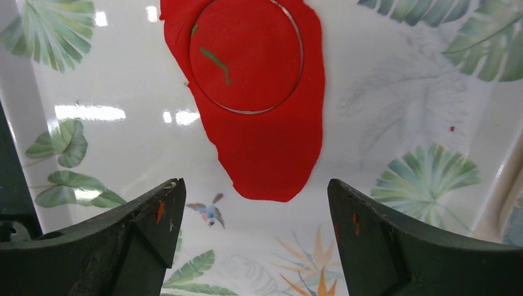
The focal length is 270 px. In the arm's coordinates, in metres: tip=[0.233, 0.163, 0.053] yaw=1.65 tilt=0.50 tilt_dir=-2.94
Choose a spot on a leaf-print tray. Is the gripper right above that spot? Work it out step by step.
Leaf-print tray: pixel (424, 102)
Where the gripper would land: (258, 163)
Gap right in the image ≈ 0.097 m
Gap up in the image ≈ 0.043 m
Image right, in the arm's axes = (cos(yaw), sin(yaw)) = (cos(1.65), sin(1.65)) = (-0.079, 0.997)
Image up, in the arm's axes = (-sin(yaw), cos(yaw)) = (-0.997, -0.079)
Move = gap right * image right + gap up * image up = 0.097 * (-0.079, 0.997) + 0.043 * (-0.997, -0.079) = (-0.051, 0.093) m
Target = tip + move = (0.233, 0.163) + (-0.051, 0.093) = (0.182, 0.256) m
Length of the move = sqrt((-0.051)^2 + 0.093^2) = 0.106 m
Lined up (within 0.02 m)? 0.106 >= 0.02, so no
